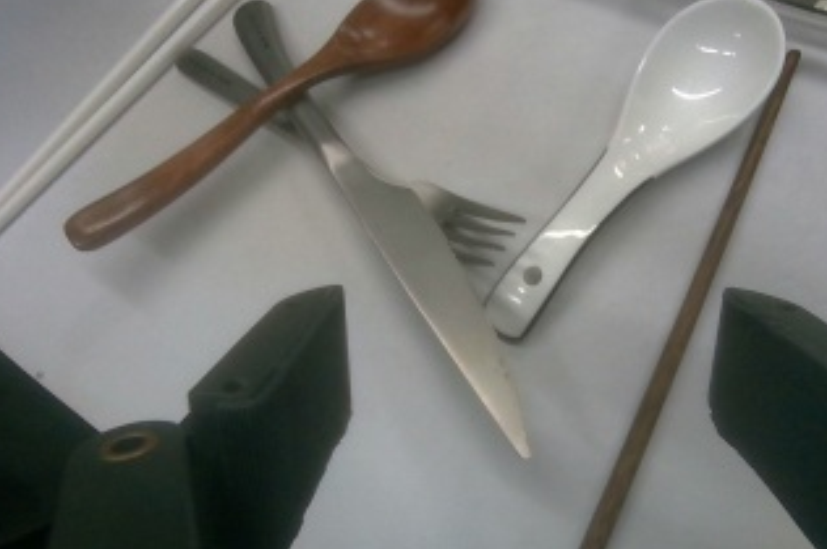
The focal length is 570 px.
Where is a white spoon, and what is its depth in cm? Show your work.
Location: (707, 69)
Opposite edges: (513, 263), (768, 8)
Size in pixels = √((768 − 513)² + (263 − 8)²) = 361 px
Physical size ≈ 11.6 cm
Distance from the camera = focal length × physical size ÷ size in pixels = 570 × 11.6 ÷ 361 = 18.3 cm
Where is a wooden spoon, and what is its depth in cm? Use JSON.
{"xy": [406, 16], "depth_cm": 21.6}
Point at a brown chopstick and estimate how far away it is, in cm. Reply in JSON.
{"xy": [603, 521], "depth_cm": 15.5}
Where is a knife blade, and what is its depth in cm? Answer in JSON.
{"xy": [404, 231], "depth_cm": 18.1}
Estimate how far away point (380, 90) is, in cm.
22.6
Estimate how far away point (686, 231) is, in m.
0.182
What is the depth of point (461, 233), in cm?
19.2
